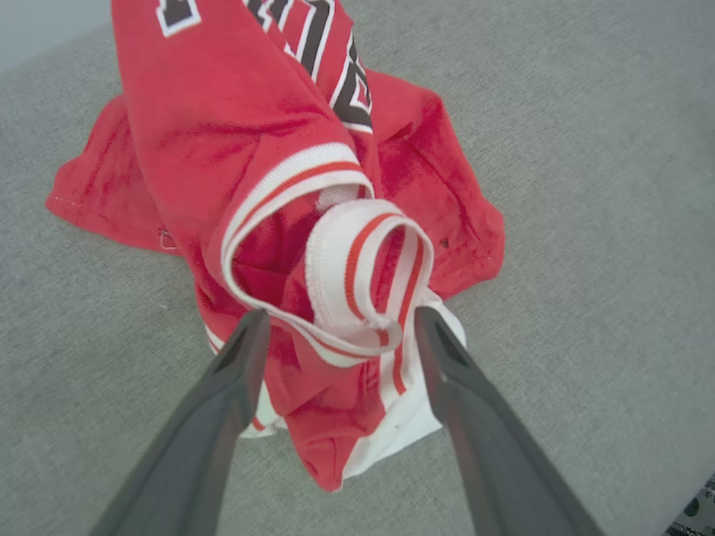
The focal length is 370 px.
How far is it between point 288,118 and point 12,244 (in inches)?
7.60

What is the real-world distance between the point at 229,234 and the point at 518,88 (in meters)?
0.233

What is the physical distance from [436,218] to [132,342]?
18.1cm

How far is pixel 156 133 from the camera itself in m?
0.124

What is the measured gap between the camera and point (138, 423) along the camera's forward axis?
0.180 metres

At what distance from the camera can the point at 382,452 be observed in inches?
7.03

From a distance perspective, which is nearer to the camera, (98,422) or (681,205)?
(98,422)

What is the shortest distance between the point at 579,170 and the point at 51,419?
13.35 inches

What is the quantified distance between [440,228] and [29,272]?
0.234m

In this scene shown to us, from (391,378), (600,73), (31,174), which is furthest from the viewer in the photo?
(600,73)

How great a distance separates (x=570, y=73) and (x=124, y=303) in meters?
0.330

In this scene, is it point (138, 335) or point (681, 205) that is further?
point (681, 205)

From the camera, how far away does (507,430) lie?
6.6 centimetres

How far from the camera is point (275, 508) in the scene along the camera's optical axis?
0.596ft

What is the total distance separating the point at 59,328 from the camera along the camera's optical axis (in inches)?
7.34

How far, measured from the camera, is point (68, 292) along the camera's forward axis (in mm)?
191

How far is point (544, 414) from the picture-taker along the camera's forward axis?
211mm

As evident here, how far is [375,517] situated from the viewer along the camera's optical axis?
0.189 metres

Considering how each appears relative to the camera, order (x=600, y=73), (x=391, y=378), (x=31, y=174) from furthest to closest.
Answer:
(x=600, y=73)
(x=31, y=174)
(x=391, y=378)

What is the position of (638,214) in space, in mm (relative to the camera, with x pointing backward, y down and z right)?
(-243, -36, 188)

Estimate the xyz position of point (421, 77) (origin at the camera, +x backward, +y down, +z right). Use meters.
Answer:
(-0.243, -0.129, 0.043)

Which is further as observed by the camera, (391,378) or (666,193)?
(666,193)

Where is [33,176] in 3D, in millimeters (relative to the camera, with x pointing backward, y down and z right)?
(-208, -55, -195)
